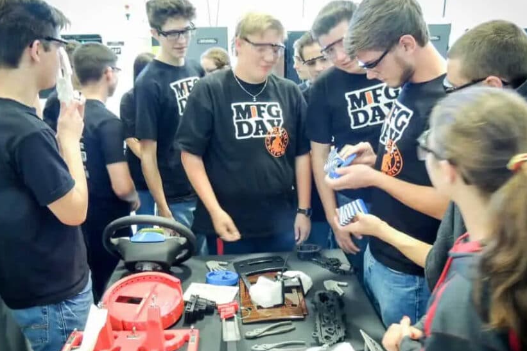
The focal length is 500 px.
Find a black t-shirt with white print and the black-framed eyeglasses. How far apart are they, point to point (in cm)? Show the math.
Black t-shirt with white print: pixel (24, 207), depth ≈ 122.1 cm
Black-framed eyeglasses: pixel (466, 85), depth ≈ 115.2 cm
Offset in the image plane ≈ 108.1 cm
Depth offset = 122.1 - 115.2 = 6.9 cm
Straight-line distance = sqrt(offset in the image plane^2 + depth offset^2) = sqrt(108.1^2 + 6.9^2) = 108.3 cm
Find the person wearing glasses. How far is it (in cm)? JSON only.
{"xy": [33, 174], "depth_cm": 116.7}
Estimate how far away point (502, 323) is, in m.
0.75
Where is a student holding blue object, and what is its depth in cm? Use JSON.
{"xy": [397, 160], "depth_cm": 130.7}
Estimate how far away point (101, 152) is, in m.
1.83
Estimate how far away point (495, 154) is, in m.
0.83
